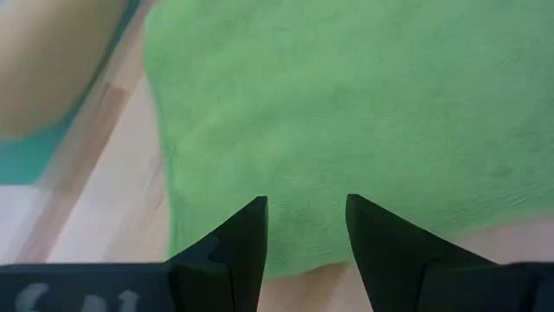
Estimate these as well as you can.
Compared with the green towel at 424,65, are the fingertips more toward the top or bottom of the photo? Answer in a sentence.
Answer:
The fingertips are closer to the bottom edge than the green towel at 424,65.
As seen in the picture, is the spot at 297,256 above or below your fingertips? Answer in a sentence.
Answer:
The spot at 297,256 appears below the fingertips in the picture.
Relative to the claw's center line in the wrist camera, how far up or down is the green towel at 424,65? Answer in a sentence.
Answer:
In the wrist camera image, the vertical offset of the green towel at 424,65 from the gripper's pointing line is 5.2cm up.
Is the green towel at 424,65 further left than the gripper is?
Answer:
No.
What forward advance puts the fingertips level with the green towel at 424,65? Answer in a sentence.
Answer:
In the pointing direction, the distance still to close between the jaws and the green towel at 424,65 is 3.7cm.
